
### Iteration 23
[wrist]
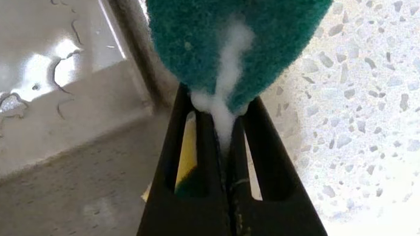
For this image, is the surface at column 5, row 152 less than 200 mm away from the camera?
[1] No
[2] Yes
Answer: 1

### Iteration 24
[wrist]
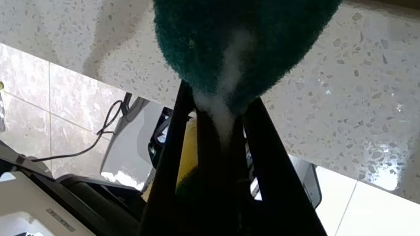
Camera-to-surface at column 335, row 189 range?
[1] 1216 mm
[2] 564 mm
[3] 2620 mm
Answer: 1
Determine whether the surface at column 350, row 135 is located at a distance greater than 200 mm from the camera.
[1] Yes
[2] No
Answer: 1
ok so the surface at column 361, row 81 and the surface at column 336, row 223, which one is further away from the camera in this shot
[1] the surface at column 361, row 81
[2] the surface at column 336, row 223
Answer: 2
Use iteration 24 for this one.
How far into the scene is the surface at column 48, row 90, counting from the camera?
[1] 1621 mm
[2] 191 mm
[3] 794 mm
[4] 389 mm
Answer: 1
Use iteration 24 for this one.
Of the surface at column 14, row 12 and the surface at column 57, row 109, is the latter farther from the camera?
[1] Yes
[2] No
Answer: 1

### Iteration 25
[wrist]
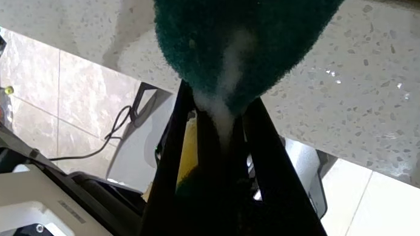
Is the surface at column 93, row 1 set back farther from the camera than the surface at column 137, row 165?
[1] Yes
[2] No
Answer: 2
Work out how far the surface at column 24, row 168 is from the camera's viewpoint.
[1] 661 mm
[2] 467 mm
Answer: 2
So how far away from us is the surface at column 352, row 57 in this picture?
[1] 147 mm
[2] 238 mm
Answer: 2
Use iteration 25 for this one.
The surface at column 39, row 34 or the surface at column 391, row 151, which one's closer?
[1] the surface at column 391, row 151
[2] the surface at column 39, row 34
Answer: 1
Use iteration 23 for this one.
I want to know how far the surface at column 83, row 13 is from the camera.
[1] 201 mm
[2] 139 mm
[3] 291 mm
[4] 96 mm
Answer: 3
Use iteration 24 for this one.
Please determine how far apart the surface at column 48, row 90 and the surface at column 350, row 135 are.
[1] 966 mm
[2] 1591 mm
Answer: 2
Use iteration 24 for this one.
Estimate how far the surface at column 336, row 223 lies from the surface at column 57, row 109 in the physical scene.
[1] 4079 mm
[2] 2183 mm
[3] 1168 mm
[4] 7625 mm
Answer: 3
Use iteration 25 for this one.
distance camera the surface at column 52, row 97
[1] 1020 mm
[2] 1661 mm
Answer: 2
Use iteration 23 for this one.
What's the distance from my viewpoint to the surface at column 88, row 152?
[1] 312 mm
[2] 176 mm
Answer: 1
